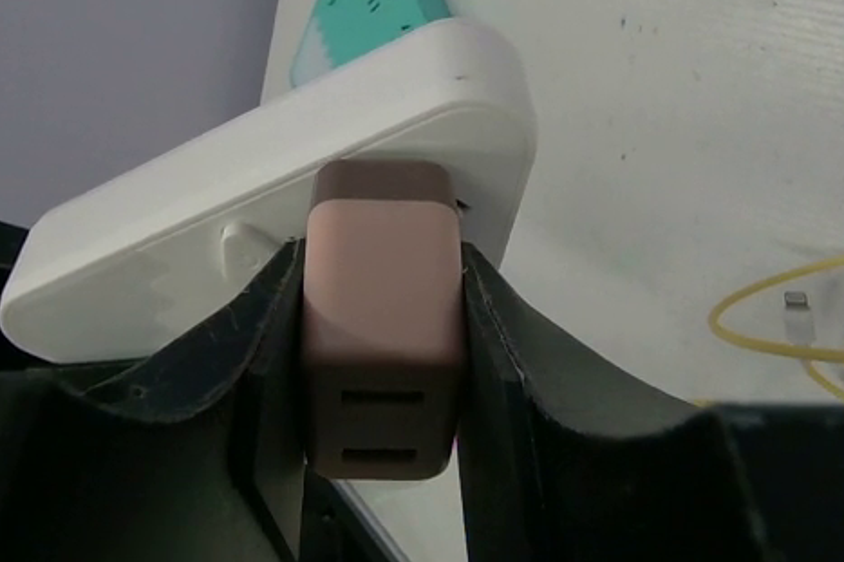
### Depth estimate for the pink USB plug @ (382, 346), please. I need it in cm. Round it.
11

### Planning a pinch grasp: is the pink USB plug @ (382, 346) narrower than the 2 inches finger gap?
yep

